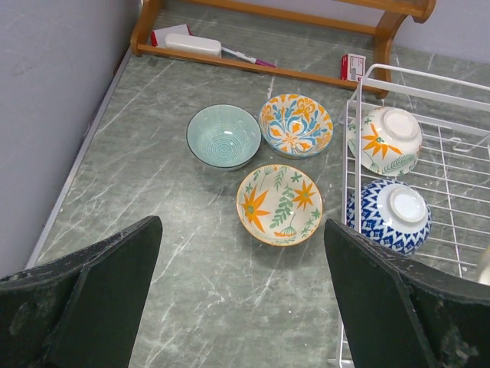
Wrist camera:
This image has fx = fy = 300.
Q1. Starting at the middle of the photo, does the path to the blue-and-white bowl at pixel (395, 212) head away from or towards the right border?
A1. Towards.

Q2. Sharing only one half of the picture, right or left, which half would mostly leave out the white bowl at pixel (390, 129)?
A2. Left.

